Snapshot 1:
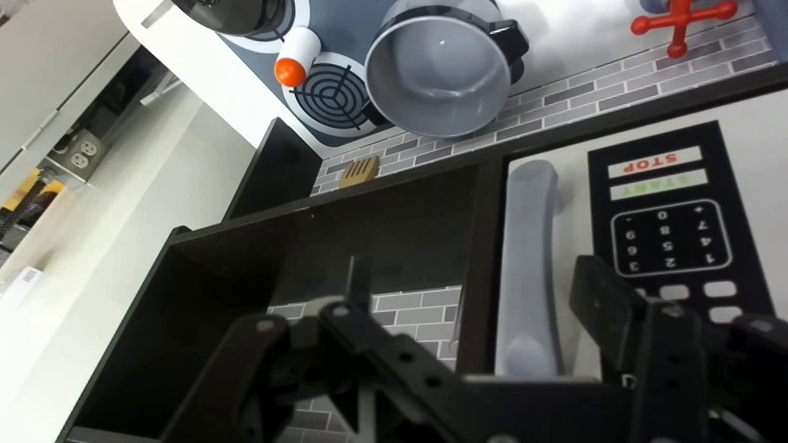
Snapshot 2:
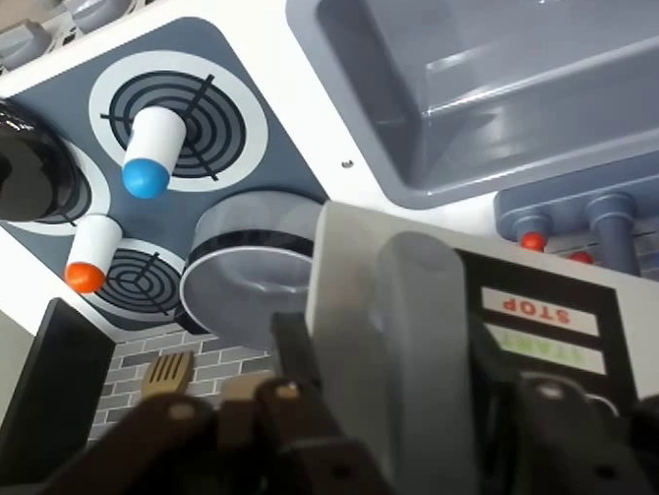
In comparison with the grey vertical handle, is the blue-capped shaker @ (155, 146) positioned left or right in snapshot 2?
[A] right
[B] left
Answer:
B
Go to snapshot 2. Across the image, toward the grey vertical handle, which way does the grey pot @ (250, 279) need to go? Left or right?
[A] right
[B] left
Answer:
A
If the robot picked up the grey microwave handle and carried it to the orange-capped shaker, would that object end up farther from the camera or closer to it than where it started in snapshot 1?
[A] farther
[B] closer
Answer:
A
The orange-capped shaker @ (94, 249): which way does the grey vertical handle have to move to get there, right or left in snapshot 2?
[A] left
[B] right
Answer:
A
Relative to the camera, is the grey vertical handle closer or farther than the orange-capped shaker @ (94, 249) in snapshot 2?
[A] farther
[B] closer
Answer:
B
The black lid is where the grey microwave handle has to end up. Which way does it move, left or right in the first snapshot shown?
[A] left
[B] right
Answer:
A
